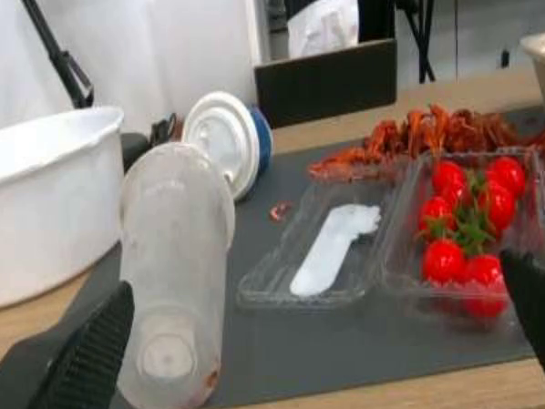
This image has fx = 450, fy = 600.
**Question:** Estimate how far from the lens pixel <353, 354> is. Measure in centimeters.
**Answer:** 26.8 centimeters

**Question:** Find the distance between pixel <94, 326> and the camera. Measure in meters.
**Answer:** 0.095 meters

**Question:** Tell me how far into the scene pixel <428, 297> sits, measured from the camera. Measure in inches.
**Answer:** 10.4 inches

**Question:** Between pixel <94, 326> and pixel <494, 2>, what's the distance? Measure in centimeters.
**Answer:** 325.7 centimeters

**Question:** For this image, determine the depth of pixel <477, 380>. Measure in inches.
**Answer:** 9.3 inches

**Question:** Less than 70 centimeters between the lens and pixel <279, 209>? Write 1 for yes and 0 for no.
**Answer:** 1

